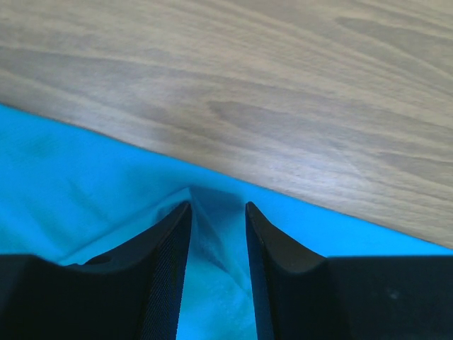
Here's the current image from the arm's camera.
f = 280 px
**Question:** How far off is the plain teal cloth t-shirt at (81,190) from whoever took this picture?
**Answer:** 150 mm

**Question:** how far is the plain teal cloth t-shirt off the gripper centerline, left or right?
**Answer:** left: 74 mm

